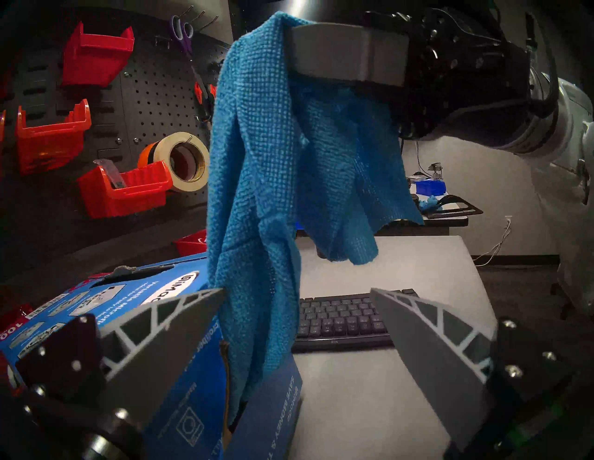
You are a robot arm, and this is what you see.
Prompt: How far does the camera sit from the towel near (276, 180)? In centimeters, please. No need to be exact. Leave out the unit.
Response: 10

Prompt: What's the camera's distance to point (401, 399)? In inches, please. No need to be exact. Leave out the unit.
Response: 9

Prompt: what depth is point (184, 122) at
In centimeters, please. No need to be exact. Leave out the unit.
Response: 54

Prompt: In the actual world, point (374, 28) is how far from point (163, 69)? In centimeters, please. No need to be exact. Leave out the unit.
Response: 61

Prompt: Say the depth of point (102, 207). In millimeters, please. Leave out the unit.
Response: 305

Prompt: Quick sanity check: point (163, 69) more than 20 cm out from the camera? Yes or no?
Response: Yes

